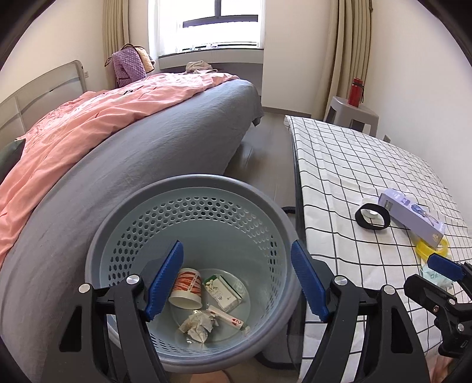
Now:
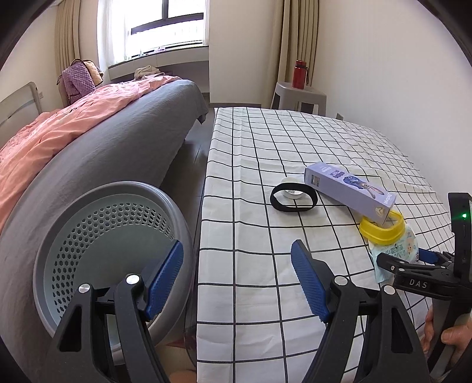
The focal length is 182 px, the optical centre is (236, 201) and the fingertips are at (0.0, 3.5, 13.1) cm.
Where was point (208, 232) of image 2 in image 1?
[315, 239]
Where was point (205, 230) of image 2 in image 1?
[312, 237]
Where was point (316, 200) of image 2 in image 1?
[389, 222]
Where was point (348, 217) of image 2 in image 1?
[407, 239]
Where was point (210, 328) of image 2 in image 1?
[318, 327]
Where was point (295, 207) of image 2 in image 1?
[373, 225]
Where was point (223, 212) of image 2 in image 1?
[324, 222]
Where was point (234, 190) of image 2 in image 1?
[327, 202]
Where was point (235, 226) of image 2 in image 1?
[334, 236]
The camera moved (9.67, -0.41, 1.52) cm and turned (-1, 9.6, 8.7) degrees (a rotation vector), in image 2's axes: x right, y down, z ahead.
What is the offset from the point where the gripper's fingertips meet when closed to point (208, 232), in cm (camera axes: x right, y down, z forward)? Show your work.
Same point in image 1: (315, 239)
Lens distortion: too large to triangulate
Depth by eye: about 20.2 cm
Right of the camera = (x - centre x) * depth / focal length = (208 - 236) * 20.2 / 182 = -3.1 cm
Down from the camera = (y - centre y) * depth / focal length = (232 - 201) * 20.2 / 182 = 3.4 cm
From the fingertips = (right, down, depth) - fingertips = (-3.1, 3.4, 20.2) - (0.0, 3.5, 13.1) = (-3.1, -0.1, 7.1) cm
Would the fingertips close on that exact spot? no
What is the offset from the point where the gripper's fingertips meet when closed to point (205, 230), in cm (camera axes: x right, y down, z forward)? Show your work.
Same point in image 1: (312, 237)
Lens distortion: too large to triangulate
Depth by eye: about 20.3 cm
Right of the camera: about -3.6 cm
Down from the camera: about 3.4 cm
From the fingertips = (right, down, depth) - fingertips = (-3.6, 3.4, 20.3) - (0.0, 3.5, 13.1) = (-3.6, -0.1, 7.2) cm
Would the fingertips close on that exact spot? no
